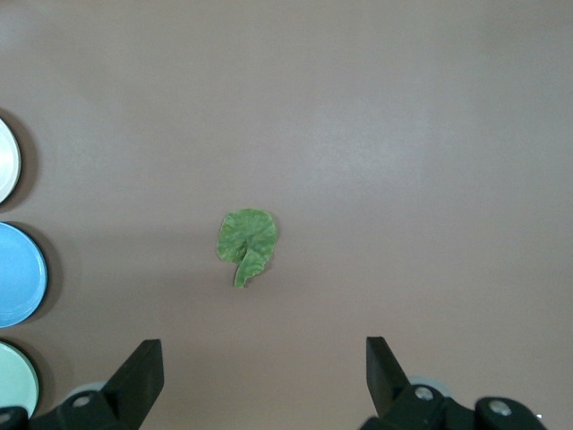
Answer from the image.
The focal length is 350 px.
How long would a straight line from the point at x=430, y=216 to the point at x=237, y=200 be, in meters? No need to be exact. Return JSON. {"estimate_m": 0.35}
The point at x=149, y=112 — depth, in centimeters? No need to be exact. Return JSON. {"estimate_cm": 62}
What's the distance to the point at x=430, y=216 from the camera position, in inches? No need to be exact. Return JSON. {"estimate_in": 24}
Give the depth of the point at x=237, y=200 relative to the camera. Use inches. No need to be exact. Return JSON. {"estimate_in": 25}
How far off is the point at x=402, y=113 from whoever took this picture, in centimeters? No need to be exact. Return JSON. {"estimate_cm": 60}
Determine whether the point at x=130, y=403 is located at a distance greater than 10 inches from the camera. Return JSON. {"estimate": false}
